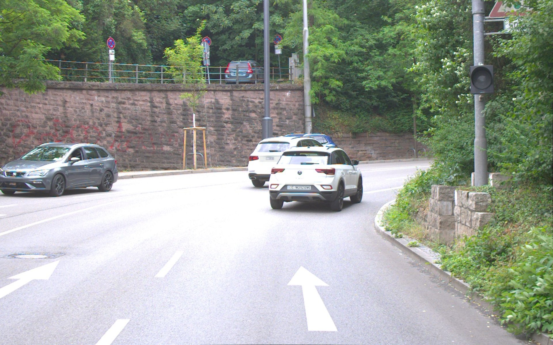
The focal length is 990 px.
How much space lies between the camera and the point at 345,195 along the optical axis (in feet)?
78.9

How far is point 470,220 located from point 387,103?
4086 cm

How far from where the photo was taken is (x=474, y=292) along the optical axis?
10.9 meters

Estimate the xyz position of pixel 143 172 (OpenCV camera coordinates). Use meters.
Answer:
(-5.17, 0.14, 38.87)

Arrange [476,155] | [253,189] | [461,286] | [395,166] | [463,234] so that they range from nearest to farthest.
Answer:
[461,286] < [463,234] < [476,155] < [253,189] < [395,166]

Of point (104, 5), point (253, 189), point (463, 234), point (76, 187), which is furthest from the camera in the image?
point (104, 5)

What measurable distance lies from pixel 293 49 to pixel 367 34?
11.8 meters

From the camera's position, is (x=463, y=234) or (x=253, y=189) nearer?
(x=463, y=234)

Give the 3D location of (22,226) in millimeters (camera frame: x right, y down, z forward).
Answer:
(-4770, 1082, 18656)

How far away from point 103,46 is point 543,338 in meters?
45.1

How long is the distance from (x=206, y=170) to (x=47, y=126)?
6.55m

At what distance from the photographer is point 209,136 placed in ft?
151

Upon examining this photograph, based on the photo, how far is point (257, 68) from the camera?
185ft

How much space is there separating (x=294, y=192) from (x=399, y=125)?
103 feet

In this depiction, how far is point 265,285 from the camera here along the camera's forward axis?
1175cm

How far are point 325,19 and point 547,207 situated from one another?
43.0m

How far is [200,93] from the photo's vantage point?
4286 centimetres

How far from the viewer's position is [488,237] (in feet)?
37.2

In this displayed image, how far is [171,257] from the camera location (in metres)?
14.5

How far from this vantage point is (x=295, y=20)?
6129 cm

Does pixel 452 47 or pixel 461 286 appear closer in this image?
pixel 461 286

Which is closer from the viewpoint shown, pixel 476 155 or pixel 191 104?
pixel 476 155

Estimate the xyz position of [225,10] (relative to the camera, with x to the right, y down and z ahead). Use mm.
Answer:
(-3049, -9886, 61676)
